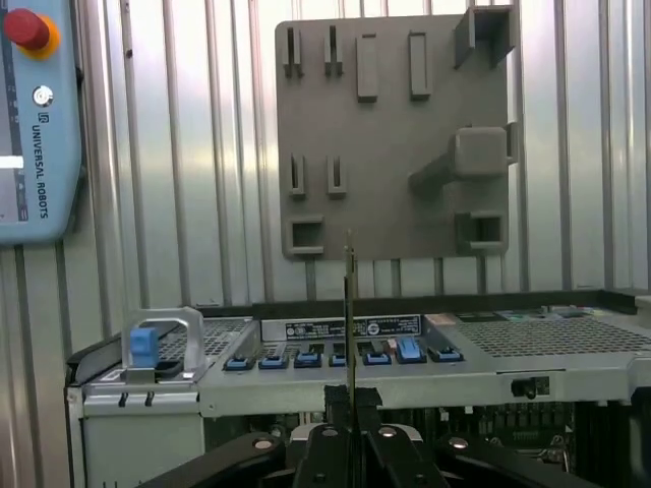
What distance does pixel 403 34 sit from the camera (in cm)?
35.9

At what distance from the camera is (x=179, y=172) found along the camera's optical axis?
375 millimetres

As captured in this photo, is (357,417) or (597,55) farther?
(597,55)

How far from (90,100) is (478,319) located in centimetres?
40.1

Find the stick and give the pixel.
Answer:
[351, 306]

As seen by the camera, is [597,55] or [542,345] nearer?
[542,345]

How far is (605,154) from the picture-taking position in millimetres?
366

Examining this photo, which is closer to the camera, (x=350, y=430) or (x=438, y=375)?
(x=350, y=430)

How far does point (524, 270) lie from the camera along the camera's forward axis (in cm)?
37.2

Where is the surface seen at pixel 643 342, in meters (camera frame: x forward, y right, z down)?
(0.245, 0.197, 0.057)

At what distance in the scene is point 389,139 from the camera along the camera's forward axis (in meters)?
0.363

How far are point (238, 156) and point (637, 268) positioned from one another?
384 millimetres

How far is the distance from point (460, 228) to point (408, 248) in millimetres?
50

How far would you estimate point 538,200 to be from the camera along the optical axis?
1.211 feet

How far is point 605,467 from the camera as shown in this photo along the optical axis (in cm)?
35.6

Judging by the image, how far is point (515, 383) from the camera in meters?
0.207

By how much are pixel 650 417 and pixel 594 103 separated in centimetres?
27.9

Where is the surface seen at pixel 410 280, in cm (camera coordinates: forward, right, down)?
(37.5, 8.0, 2.8)
